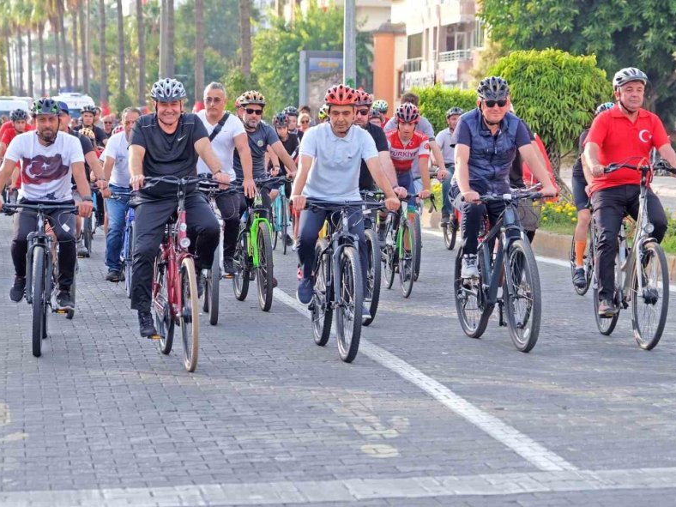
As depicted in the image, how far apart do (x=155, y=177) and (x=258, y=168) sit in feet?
14.3

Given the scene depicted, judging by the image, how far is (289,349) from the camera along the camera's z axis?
9.51m

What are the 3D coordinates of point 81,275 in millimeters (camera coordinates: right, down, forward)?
(-2694, 234, 14595)

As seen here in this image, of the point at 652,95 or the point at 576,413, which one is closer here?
the point at 576,413

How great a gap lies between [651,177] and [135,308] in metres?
3.66

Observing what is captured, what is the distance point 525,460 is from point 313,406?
1.57m

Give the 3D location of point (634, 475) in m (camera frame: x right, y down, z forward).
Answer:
(1.28, 0.96, 6.03)

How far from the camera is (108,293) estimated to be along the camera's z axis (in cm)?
1290

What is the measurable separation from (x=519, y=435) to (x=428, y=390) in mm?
1237

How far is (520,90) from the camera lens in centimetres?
2303

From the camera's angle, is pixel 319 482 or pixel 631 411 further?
pixel 631 411

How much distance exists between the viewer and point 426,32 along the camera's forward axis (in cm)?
6992

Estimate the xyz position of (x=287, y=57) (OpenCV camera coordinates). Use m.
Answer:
(-2.87, -11.17, 79.60)

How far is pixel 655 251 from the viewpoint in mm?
9206

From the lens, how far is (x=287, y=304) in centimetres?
1198

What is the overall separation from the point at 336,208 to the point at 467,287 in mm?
1179

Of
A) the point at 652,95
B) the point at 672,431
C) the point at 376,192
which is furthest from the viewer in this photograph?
the point at 652,95

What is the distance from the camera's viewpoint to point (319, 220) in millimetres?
9796

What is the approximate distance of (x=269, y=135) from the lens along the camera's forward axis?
13.1m

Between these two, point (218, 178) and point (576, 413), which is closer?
point (576, 413)

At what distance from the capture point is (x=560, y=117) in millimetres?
22798

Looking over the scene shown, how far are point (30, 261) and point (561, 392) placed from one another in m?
3.87

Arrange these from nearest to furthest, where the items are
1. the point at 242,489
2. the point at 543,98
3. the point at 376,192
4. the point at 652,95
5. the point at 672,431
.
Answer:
1. the point at 242,489
2. the point at 672,431
3. the point at 376,192
4. the point at 543,98
5. the point at 652,95
